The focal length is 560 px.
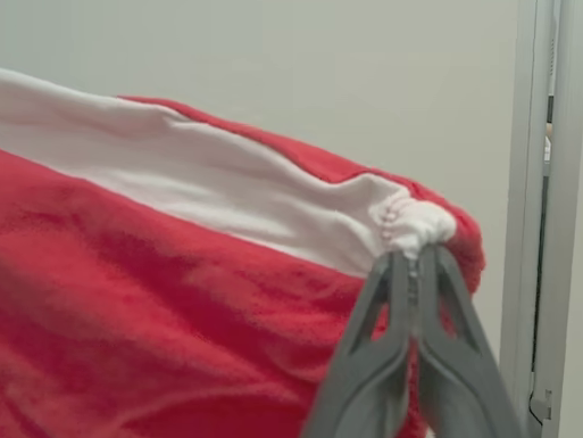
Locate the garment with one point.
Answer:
(23,307)

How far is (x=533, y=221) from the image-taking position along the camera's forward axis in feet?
1.892

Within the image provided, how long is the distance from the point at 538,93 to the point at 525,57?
4.2cm

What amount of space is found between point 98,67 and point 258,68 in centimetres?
28.4

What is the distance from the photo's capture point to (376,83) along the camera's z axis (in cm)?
66.7

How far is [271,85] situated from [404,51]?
0.614ft

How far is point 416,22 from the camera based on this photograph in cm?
63.8

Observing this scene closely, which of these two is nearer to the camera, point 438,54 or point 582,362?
point 582,362

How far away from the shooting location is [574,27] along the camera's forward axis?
545mm

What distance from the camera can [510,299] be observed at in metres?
0.592

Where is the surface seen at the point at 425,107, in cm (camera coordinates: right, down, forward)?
(15.3, -13.0, 63.6)

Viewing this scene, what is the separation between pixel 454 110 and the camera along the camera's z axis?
61.7 centimetres

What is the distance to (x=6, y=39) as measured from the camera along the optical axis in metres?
1.011

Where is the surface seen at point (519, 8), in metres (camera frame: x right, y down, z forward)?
(0.244, -0.230, 0.574)

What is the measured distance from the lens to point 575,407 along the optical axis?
56.6cm

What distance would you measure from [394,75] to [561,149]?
0.214 meters
